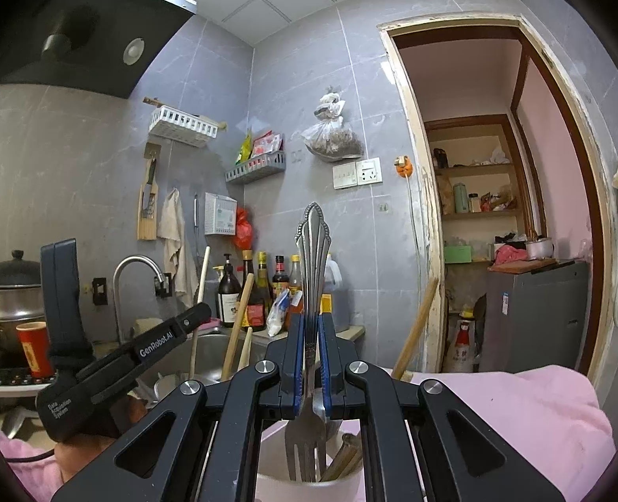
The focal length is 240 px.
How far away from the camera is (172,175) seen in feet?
2.485

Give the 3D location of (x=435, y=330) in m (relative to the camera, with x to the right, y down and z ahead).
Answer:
(0.391, 0.243, 0.643)

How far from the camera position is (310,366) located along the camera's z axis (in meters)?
0.112

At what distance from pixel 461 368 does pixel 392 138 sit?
58.56 inches

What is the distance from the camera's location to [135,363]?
0.092 metres

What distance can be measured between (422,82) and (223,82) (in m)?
1.563

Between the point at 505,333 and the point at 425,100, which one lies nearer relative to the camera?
the point at 505,333

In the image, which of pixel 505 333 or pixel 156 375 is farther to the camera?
pixel 505 333

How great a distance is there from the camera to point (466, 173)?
5.362ft

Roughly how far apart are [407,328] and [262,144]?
34.16 inches

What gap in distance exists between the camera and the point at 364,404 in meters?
0.064

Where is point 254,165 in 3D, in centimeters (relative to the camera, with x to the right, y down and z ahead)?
(-21.0, -33.3, 88.3)

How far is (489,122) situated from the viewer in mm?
1398

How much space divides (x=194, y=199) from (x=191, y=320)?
2.577 ft

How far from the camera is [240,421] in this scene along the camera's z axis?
0.170ft

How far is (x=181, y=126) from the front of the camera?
66.2 cm

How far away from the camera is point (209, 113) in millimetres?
887

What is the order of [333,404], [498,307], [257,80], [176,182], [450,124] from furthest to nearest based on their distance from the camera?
[450,124]
[257,80]
[498,307]
[176,182]
[333,404]

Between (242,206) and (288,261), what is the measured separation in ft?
1.176

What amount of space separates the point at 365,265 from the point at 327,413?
2.342 feet

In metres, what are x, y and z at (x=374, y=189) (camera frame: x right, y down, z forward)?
(0.210, -0.199, 0.744)

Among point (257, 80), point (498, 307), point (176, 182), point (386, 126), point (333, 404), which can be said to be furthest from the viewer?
point (257, 80)

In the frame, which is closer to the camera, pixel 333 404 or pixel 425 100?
pixel 333 404
